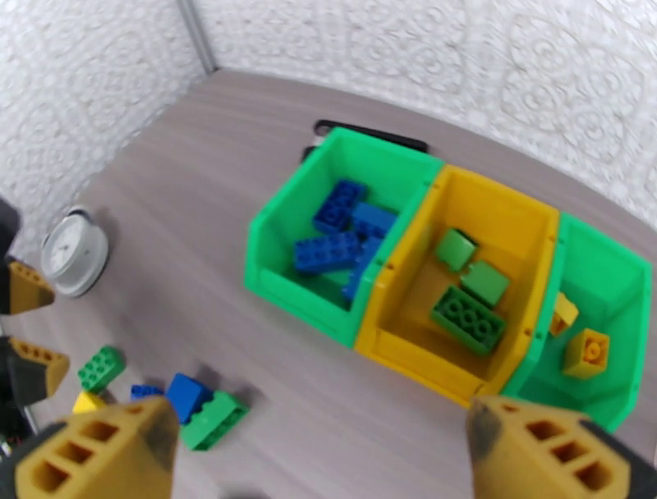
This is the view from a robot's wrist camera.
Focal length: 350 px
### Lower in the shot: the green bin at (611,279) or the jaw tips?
the jaw tips

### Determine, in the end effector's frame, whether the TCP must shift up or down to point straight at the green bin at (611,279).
down

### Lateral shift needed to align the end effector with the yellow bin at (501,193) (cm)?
15.5 cm right

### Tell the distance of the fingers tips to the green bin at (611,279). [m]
approx. 0.320 m

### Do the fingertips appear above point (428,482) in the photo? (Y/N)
Y

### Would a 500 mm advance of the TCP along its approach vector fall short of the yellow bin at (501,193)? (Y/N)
N

